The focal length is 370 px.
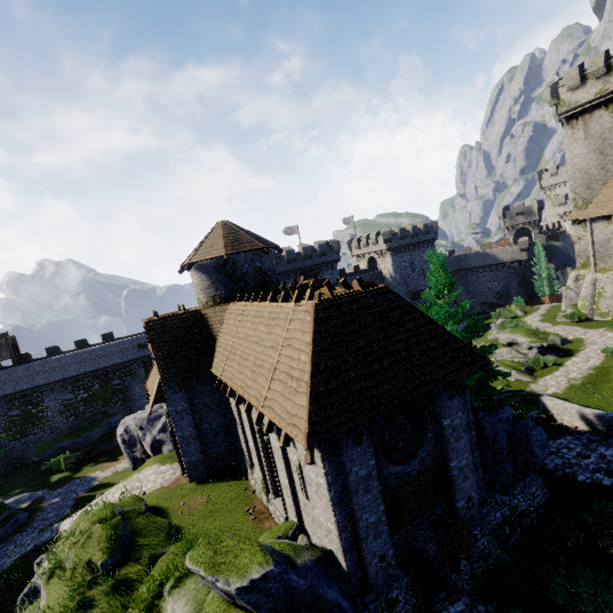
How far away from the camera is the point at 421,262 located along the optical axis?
60924mm

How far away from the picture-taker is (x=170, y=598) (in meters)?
11.4

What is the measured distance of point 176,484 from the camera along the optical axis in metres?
20.5

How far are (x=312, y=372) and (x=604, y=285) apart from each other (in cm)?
3956

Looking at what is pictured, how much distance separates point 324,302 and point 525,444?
9.93 meters

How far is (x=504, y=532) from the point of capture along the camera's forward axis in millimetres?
12820

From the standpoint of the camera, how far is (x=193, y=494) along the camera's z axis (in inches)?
742

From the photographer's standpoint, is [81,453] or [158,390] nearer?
[158,390]

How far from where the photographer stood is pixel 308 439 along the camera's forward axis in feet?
30.9

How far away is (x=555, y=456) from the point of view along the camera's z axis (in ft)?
51.5

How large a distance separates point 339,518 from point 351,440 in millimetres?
2295

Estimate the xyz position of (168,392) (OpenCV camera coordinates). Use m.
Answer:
(-7.30, 4.61, 19.42)

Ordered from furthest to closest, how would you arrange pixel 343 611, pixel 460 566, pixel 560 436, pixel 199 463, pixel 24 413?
pixel 24 413 > pixel 199 463 > pixel 560 436 > pixel 460 566 > pixel 343 611

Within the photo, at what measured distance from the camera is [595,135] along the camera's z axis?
3724cm

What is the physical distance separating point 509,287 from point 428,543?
58.7 meters

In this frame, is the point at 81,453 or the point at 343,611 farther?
the point at 81,453

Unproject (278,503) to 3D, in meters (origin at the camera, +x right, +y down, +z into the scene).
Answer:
(-1.21, 8.54, 15.67)

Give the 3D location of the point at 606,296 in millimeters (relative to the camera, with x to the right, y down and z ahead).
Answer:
(29976, -916, 36172)

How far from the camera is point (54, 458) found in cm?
3644

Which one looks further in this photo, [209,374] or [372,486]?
[209,374]

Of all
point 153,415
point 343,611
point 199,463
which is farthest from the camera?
point 153,415

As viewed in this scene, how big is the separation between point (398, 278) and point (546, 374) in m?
32.4

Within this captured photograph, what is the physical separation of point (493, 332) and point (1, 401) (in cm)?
5555
